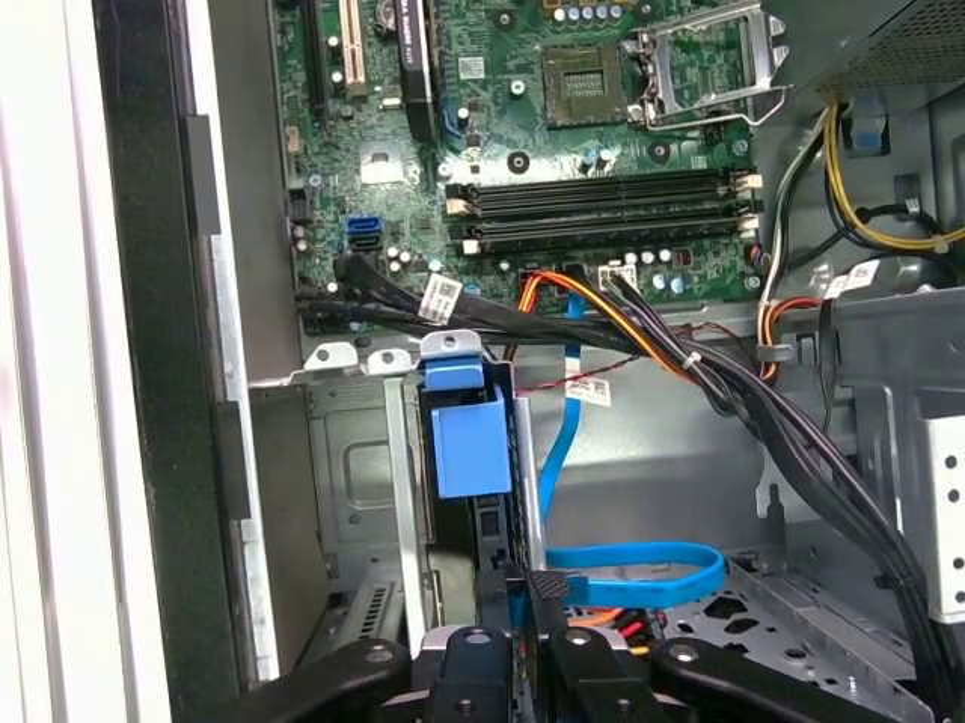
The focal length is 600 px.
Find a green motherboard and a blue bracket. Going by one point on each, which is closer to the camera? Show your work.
Green motherboard: pixel (537, 83), depth ~ 31.4 cm
Blue bracket: pixel (471, 433), depth ~ 17.3 cm
Compare the depths: 17.3 < 31.4
Closer to the camera: blue bracket
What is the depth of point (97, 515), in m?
0.328
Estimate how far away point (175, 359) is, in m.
0.154
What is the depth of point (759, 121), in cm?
29.6
